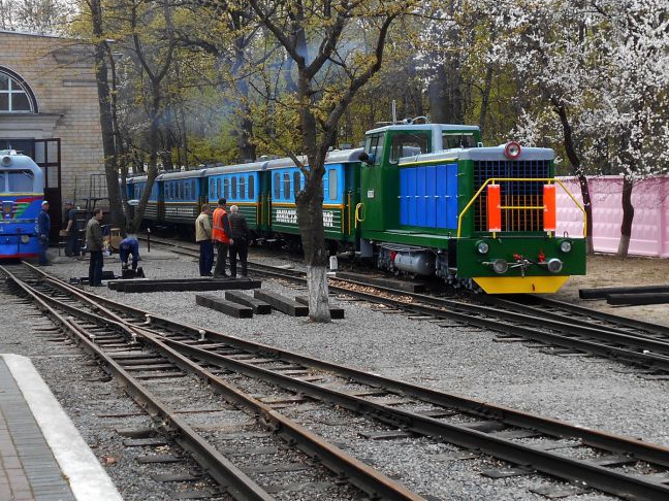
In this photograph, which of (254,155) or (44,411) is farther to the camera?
(254,155)

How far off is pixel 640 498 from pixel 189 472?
2961mm

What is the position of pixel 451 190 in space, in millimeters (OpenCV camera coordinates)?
(2057, -1065, 19103)

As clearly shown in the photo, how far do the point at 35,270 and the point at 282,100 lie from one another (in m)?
9.46

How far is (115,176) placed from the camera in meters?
35.2

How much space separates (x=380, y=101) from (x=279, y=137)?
12129 millimetres

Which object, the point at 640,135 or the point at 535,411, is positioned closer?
the point at 535,411

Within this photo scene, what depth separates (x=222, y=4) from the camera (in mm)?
18809

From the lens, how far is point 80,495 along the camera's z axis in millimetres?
6441

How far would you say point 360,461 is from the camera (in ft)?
25.6

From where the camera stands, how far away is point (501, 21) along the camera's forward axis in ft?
95.0

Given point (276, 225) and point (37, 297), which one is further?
point (276, 225)

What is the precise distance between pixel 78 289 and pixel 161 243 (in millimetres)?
18155

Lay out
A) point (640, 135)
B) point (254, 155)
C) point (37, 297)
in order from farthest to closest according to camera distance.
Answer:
point (254, 155) > point (640, 135) > point (37, 297)

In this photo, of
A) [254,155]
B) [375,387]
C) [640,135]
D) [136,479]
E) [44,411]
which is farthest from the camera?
[254,155]

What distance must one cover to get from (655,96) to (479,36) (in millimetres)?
6229

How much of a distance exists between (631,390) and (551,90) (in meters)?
18.6

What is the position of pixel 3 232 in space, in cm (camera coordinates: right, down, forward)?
(-916, -50, 3003)

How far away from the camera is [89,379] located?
37.8ft

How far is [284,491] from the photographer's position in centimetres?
700

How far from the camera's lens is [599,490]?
700cm

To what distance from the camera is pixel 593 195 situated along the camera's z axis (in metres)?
32.3

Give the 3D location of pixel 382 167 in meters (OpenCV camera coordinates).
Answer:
(0.99, -1.72, 22.41)
